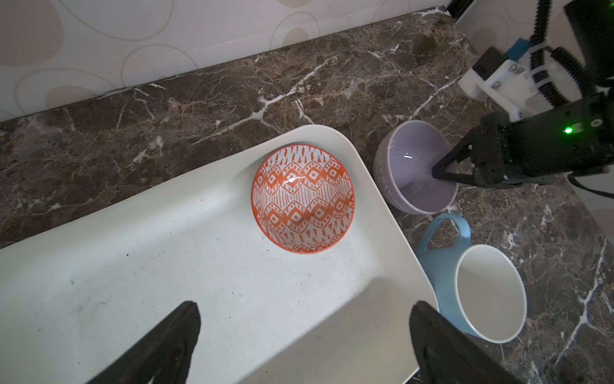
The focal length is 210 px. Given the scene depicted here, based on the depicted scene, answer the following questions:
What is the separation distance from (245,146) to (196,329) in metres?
0.243

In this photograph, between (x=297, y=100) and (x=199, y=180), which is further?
(x=297, y=100)

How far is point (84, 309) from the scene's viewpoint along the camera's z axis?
0.220 meters

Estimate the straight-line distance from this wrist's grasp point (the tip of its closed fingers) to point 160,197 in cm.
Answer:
18.0

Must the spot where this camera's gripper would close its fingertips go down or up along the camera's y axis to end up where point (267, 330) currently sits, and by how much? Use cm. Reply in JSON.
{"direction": "down", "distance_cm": 9.9}

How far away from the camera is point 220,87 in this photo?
0.319m

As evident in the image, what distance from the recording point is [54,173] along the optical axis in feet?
0.814

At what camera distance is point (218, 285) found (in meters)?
0.250

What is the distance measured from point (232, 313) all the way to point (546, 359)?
0.456 meters

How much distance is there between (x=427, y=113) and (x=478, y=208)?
0.577 feet

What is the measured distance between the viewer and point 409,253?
23.1 centimetres

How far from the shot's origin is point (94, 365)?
21.1 cm

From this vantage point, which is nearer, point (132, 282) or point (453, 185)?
point (132, 282)

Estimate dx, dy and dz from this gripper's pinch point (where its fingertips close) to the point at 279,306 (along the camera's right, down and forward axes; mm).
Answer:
(-28, 77, 164)

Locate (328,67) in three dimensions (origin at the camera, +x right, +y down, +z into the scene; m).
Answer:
(0.042, -0.200, 0.370)

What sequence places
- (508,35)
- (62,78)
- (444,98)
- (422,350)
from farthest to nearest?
(508,35), (444,98), (62,78), (422,350)

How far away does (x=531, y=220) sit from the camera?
37.7 cm

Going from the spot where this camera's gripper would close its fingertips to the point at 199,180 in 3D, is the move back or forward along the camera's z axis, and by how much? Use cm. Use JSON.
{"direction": "forward", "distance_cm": 12.2}

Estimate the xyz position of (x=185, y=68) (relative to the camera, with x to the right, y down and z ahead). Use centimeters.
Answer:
(-17.6, -17.2, 32.0)

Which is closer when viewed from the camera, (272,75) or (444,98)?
(272,75)

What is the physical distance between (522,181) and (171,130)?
40.6 centimetres

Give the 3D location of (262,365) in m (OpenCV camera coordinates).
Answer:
(-0.046, 0.180, 0.239)

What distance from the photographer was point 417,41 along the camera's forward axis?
434 millimetres

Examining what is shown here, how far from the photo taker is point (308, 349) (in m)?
0.252

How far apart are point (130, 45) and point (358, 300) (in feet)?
1.365

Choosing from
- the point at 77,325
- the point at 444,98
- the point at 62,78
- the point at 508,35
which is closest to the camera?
the point at 77,325

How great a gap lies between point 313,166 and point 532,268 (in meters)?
0.401
